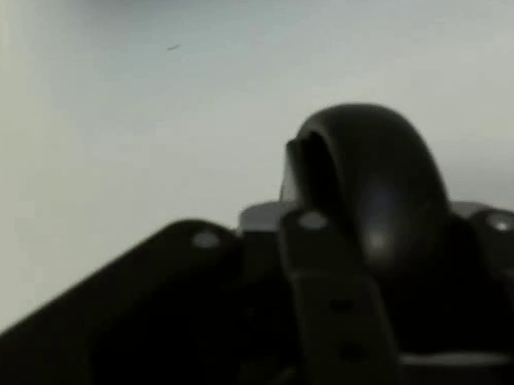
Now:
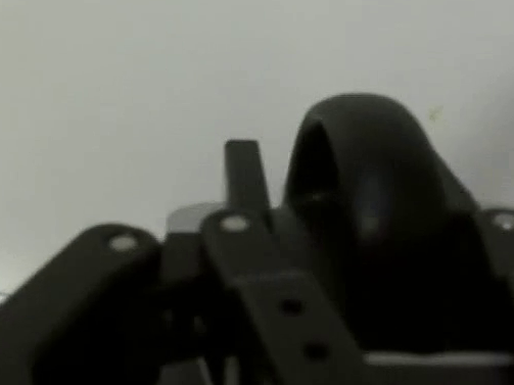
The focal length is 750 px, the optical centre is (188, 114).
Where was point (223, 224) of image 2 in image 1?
on the gripper
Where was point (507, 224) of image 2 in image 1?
on the gripper
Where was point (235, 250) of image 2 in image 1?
on the gripper
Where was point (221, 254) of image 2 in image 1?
on the gripper
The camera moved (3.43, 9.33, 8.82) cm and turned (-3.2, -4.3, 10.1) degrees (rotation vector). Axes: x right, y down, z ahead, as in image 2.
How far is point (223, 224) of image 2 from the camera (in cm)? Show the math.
In image 1: it moves with the camera, so can't triangulate
Depth by eye ~ 12.7 cm
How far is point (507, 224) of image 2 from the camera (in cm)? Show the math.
In image 1: it moves with the camera, so can't triangulate
Depth by eye ~ 12.8 cm
